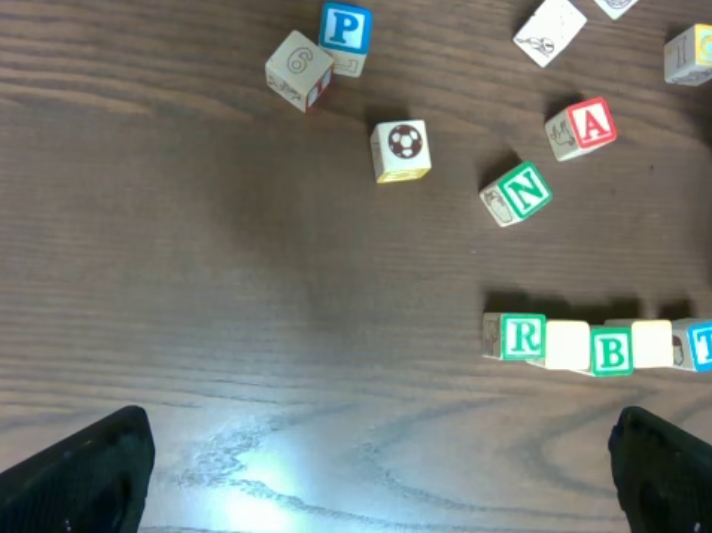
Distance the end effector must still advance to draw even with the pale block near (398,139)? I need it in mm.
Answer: 227
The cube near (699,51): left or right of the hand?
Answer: right
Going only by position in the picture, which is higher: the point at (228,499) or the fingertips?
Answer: The fingertips
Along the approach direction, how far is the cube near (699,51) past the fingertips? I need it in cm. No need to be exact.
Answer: 30
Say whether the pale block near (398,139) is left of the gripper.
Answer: No
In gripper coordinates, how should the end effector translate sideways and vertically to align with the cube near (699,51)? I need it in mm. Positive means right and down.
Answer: 226, -60
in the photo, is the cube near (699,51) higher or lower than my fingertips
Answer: Higher
